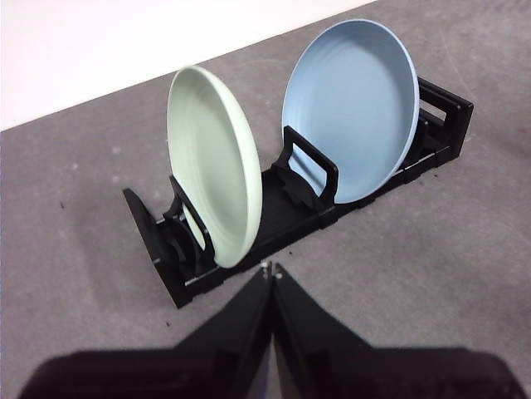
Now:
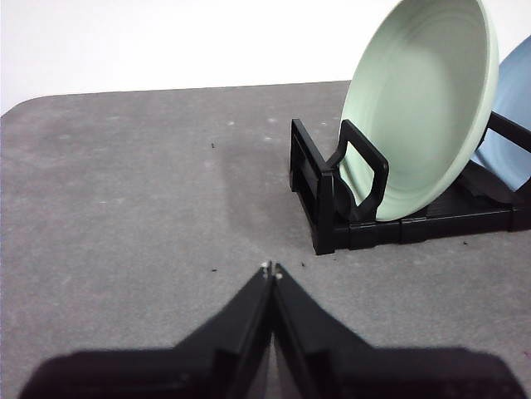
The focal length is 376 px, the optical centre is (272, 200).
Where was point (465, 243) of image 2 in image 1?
[290, 252]
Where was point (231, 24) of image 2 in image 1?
[38, 48]
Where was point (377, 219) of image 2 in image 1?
[218, 263]
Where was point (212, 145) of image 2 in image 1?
[62, 205]
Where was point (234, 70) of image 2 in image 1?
[61, 91]
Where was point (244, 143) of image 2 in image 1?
[93, 192]
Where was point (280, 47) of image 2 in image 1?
[101, 56]
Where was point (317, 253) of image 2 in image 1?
[178, 306]
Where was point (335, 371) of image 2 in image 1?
on the gripper
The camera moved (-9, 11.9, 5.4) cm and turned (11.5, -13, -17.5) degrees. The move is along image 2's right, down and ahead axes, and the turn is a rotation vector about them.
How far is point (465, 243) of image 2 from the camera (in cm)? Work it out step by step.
Same point in image 1: (290, 252)
Lens distortion: small
Corrected for the turn = (290, 252) rotated by (-11.5, 13, 17.5) degrees = (350, 352)
Disparity in x = 350 − 465 = -115 px
Pixels from centre = 350 − 272 = 78 px
Depth = (focal length × move right − pixels from centre × move ahead) / disparity = (376 × (-9) − 78 × 5.4) / (-115) = (-3384 − 421.2) / (-115) = -3805.2 / (-115) = 33.1 cm
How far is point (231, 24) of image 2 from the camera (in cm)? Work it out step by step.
Same point in image 1: (38, 48)
Lens distortion: small
Corrected for the turn = (38, 48) rotated by (-11.5, 13, 17.5) degrees = (189, 98)
Disparity in y = 98 − 24 = 74 px
Pixels from centre = 98 − 200 = -102 px
Depth = (focal length × move down − pixels from centre × move ahead) / disparity = (376 × 11.9 − (-102) × 5.4) / 74 = (4474.4 − (-550.8)) / 74 = 5025.2 / 74 = 67.9 cm
